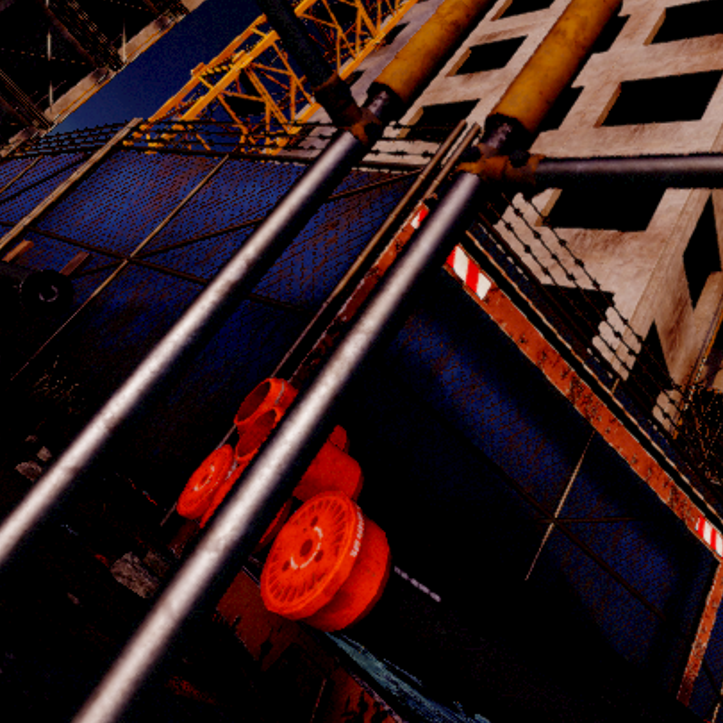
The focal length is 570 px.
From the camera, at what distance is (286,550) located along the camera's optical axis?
1316 millimetres

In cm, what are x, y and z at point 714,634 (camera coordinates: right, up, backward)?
(326, -250, -514)

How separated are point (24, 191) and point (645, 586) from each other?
7.08 metres

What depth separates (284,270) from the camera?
3380 millimetres

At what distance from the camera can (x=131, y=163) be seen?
5390 millimetres

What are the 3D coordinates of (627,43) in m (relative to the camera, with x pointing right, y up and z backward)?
(8.54, 10.22, -16.99)

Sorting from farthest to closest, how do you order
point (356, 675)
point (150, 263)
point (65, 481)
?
point (150, 263) > point (356, 675) > point (65, 481)

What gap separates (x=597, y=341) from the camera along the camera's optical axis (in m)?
11.2

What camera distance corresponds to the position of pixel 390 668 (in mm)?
3181

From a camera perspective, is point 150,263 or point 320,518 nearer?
point 320,518

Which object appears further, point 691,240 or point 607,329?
point 691,240

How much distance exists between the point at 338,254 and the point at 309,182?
2.51 metres

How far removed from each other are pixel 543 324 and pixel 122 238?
331 centimetres

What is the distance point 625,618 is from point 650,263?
9527mm

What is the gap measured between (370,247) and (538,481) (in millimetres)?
1850

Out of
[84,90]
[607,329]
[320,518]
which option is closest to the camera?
[320,518]

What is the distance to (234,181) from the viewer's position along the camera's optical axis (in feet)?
14.2

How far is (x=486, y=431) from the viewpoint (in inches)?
136

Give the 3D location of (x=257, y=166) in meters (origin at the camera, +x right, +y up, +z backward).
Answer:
(-0.76, 1.46, -4.26)

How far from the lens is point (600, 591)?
395 centimetres

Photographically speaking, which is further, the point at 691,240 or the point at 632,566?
the point at 691,240

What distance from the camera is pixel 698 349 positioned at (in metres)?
14.3

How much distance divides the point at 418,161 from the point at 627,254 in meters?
9.27
